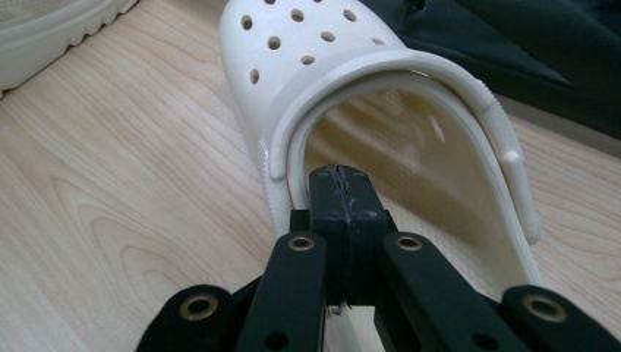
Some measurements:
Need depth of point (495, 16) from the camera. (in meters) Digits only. 0.168
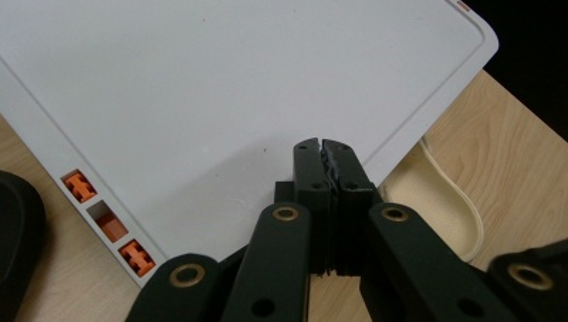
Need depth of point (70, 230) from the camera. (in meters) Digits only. 0.233
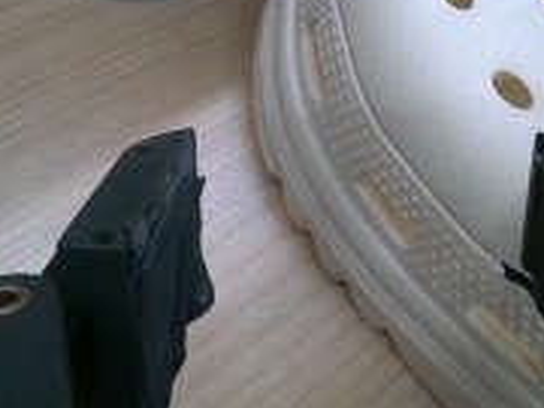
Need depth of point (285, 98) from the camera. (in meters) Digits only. 0.158
